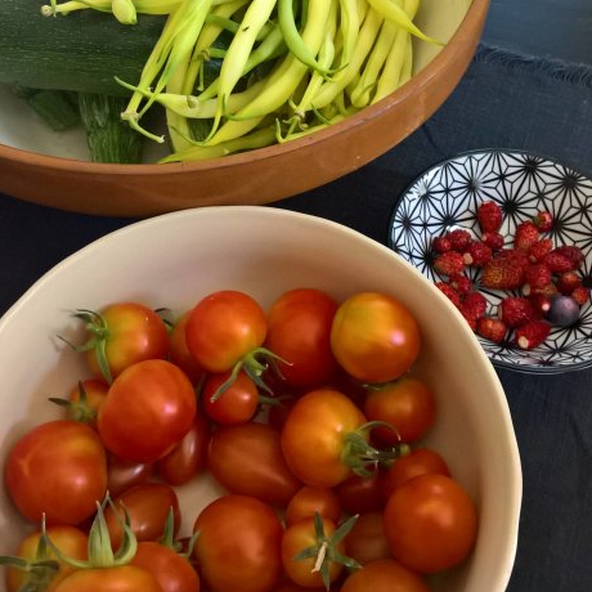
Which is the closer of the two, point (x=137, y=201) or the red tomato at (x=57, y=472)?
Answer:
It's the red tomato at (x=57, y=472).
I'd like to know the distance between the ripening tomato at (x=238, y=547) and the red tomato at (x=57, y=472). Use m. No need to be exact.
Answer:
About 0.08 m apart.
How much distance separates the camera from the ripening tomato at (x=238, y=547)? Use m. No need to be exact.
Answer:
Somewhere near 0.47 m.
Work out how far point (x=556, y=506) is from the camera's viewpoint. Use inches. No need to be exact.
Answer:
Roughly 20 in.
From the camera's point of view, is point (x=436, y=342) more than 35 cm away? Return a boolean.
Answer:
True
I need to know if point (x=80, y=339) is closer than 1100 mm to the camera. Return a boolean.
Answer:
True
